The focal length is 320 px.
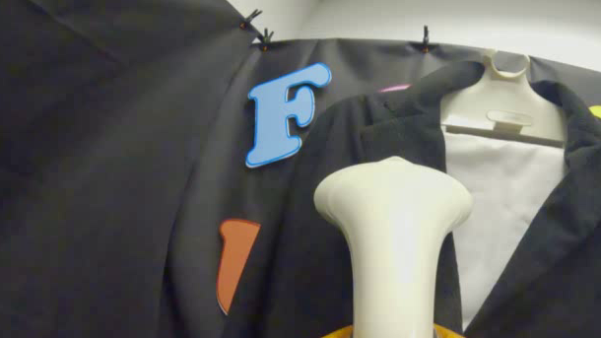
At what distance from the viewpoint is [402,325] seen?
0.102 meters

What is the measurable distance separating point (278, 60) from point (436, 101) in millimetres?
827

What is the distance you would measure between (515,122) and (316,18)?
6.511ft

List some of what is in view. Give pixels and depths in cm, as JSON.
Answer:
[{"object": "steamer handle", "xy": [389, 335], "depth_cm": 10.0}]

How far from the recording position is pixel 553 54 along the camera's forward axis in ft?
3.095

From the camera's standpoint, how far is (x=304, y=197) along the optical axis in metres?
0.261

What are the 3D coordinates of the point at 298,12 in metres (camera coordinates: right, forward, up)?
(-0.102, 1.840, 1.164)

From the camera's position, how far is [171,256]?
29.56 inches

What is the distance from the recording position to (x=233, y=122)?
2.976 feet

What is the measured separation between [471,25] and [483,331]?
1.597 meters

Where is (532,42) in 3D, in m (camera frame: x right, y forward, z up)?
(0.949, 1.023, 0.698)

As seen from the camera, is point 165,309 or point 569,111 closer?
point 569,111

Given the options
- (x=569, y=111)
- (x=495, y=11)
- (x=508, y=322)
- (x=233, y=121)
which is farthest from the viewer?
(x=495, y=11)

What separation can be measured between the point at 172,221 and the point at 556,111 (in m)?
0.820

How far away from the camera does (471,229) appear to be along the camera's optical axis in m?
0.194

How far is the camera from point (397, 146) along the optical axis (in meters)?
0.236

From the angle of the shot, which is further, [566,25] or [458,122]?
[566,25]

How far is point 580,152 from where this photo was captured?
17.0 cm
